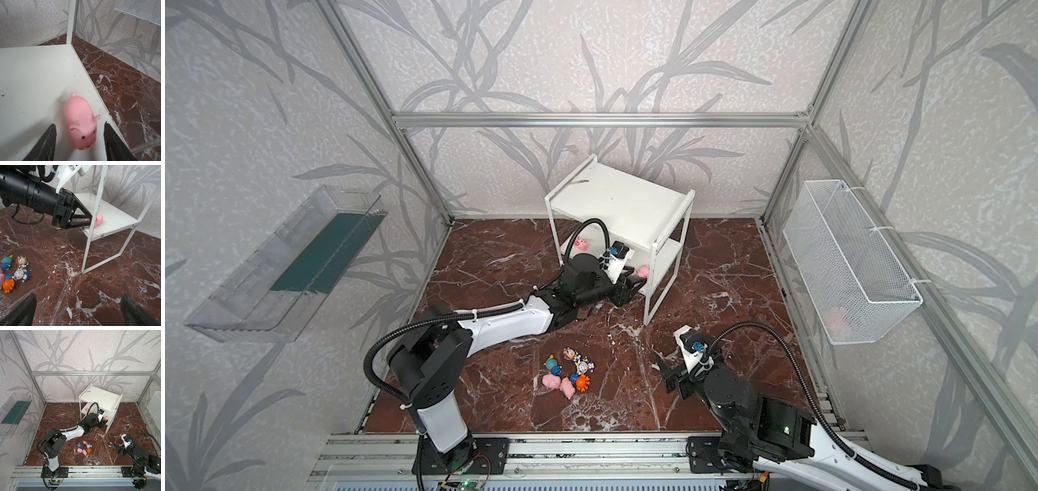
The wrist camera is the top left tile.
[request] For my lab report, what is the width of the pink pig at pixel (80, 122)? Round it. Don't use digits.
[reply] three centimetres
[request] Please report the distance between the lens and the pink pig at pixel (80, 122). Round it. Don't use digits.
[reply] nine centimetres
